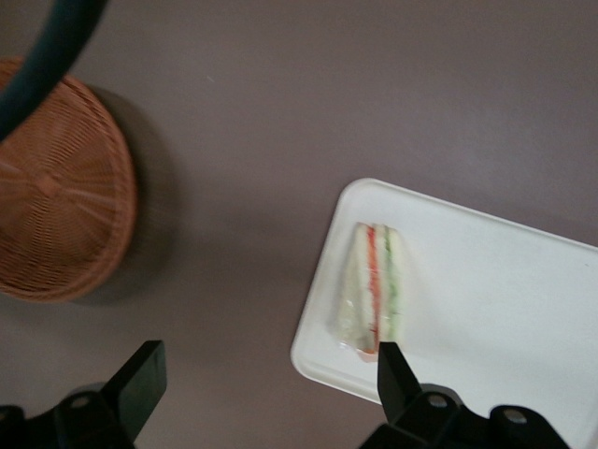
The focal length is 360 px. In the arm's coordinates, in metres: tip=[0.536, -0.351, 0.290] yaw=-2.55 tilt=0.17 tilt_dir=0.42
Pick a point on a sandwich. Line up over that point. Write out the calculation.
Sandwich: pixel (371, 302)
Where the gripper would land: (328, 241)
Gap right in the picture ≈ 0.052 m
Gap up in the picture ≈ -0.075 m
Picture right, in the arm's axes = (cos(yaw), sin(yaw)) = (cos(-2.55), sin(-2.55)) = (-0.830, -0.558)
Picture up, in the arm's axes = (-sin(yaw), cos(yaw)) = (0.558, -0.830)
Move = gap right × picture right + gap up × picture up = 0.052 × (-0.830, -0.558) + (-0.075) × (0.558, -0.830) = (-0.085, 0.033) m
Goal = tip + move = (0.536, -0.351) + (-0.085, 0.033) = (0.451, -0.318) m
Distance to move = √((-0.085)² + 0.033²) = 0.091 m
Already lined up (within 0.02 m)? 0.091 ≥ 0.02, so no
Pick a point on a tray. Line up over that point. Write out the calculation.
Tray: pixel (486, 309)
Where the gripper would land: (328, 241)
Gap right in the picture ≈ 0.184 m
Gap up in the picture ≈ -0.079 m
Picture right, in the arm's axes = (cos(yaw), sin(yaw)) = (cos(-2.55), sin(-2.55)) = (-0.830, -0.558)
Picture up, in the arm's axes = (-sin(yaw), cos(yaw)) = (0.558, -0.830)
Move = gap right × picture right + gap up × picture up = 0.184 × (-0.830, -0.558) + (-0.079) × (0.558, -0.830) = (-0.197, -0.037) m
Goal = tip + move = (0.536, -0.351) + (-0.197, -0.037) = (0.339, -0.388) m
Distance to move = √((-0.197)² + (-0.037)²) = 0.200 m
Already lined up (within 0.02 m)? 0.200 ≥ 0.02, so no
